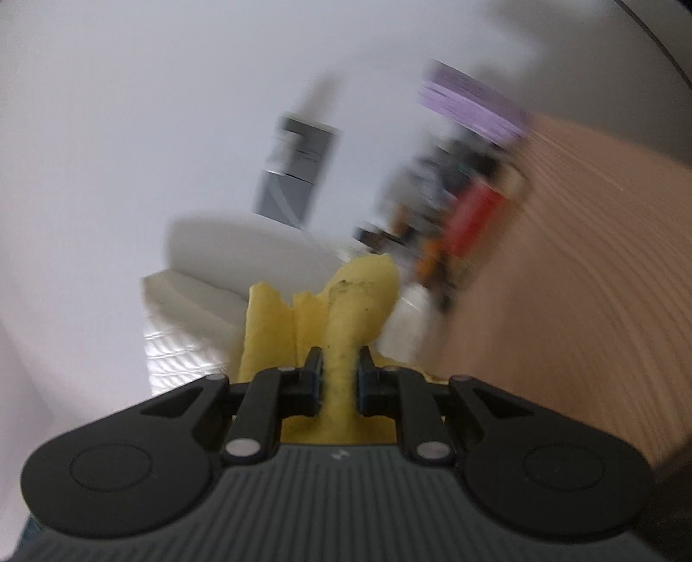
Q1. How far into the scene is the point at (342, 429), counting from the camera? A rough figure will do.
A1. 4 inches

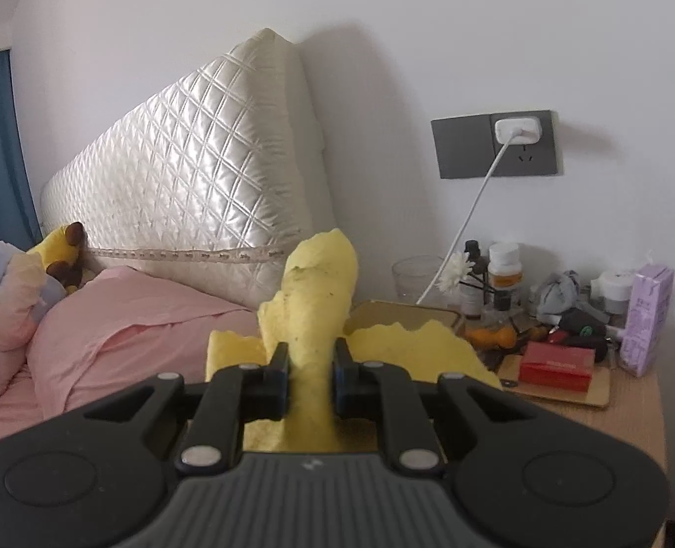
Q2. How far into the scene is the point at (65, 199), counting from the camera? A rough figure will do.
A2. 43 inches

